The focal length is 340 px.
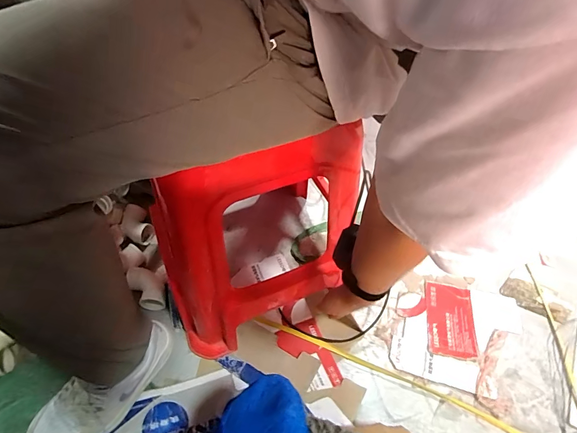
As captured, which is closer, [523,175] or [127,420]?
[523,175]

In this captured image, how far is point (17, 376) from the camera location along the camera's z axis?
23.81 inches

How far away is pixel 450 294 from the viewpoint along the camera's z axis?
2.623ft

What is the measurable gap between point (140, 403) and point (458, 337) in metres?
0.651

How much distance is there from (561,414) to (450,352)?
0.209m

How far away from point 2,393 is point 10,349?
90 millimetres

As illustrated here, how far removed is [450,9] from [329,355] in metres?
0.654

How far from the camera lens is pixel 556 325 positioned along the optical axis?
2.480 ft

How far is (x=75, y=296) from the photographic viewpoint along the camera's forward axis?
1.168 ft

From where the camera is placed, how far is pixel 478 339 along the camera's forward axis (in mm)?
734

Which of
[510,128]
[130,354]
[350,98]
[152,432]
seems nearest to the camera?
[510,128]

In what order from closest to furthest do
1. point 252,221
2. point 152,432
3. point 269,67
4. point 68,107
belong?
point 68,107, point 269,67, point 152,432, point 252,221

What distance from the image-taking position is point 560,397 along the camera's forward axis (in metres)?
0.658

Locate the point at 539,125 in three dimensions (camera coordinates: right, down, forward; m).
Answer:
(0.106, -0.038, 0.150)

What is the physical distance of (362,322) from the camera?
0.752 m

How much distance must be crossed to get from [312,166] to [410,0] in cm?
30.9

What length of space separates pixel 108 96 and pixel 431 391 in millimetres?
725

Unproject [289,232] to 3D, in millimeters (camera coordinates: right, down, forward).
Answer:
(1, 47, 934)

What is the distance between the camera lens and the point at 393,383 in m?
0.661

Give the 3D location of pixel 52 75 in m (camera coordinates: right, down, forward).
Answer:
(-0.161, -0.095, 0.228)

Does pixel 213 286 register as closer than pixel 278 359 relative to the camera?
Yes

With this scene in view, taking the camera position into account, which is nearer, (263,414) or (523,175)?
(523,175)

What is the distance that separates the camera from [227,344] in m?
0.683
